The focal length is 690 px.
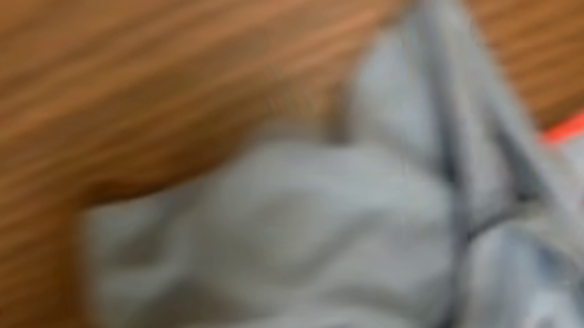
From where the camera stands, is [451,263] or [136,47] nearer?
[451,263]

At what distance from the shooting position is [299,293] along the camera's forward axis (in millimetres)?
217

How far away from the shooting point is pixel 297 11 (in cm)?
25.6

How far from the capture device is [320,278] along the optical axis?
0.719 feet

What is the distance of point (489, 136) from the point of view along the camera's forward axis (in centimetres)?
23.0

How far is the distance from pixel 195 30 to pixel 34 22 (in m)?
0.052

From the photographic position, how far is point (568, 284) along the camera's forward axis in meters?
0.223

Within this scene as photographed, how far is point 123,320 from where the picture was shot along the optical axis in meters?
0.228

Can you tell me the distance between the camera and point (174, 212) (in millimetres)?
241

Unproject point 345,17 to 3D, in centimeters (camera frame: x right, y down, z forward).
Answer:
(2.1, -5.3, 25.7)

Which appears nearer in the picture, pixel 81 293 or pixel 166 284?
pixel 166 284

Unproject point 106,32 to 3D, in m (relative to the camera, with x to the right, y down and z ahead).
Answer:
(-0.062, -0.044, 0.253)

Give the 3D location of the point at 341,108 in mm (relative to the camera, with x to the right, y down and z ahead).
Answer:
(19, -20, 259)

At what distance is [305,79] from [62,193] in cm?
9.4

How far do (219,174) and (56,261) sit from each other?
7.0cm

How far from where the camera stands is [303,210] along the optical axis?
225 mm

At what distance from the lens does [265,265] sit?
221mm

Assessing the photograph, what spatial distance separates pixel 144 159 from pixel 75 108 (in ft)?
0.093

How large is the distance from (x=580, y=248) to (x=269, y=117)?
0.392 feet

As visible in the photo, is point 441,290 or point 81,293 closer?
point 441,290
